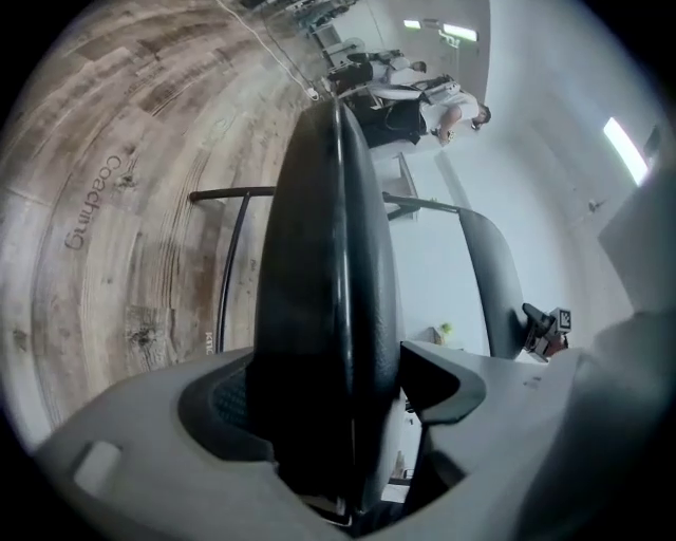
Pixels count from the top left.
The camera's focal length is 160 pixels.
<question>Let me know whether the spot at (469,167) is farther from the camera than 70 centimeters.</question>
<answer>Yep.</answer>
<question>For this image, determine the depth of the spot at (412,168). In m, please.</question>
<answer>2.267 meters.</answer>
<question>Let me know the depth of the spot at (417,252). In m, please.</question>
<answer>2.029 meters.</answer>
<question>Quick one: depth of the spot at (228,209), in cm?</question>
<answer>40.7 centimeters.</answer>
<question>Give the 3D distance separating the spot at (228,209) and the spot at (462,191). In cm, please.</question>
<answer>268.0 centimeters.</answer>
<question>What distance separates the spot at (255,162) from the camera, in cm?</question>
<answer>51.3 centimeters.</answer>
